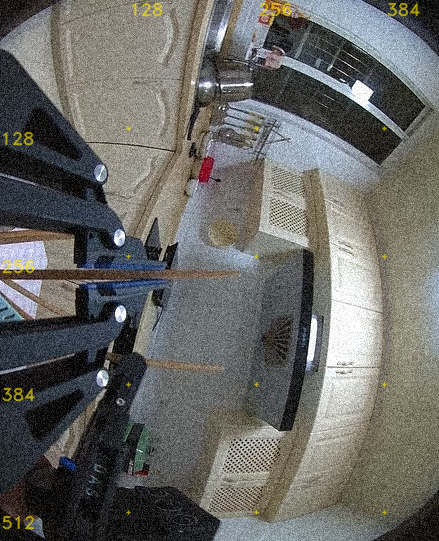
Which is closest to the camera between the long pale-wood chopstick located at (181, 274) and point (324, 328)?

the long pale-wood chopstick located at (181, 274)

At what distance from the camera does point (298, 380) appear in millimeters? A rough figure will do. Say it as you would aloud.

seven hundred sixty-eight millimetres

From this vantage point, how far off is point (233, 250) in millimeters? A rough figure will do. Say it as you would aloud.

one thousand five hundred seven millimetres

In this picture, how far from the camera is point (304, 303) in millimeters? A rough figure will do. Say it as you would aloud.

nine hundred one millimetres

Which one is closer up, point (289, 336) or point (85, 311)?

point (85, 311)

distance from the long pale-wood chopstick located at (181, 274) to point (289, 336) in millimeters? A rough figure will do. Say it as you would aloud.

nine hundred sixty-five millimetres

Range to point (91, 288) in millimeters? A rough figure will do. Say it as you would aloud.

sixty-nine millimetres

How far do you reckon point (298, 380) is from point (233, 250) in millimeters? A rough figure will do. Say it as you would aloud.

one thousand two millimetres

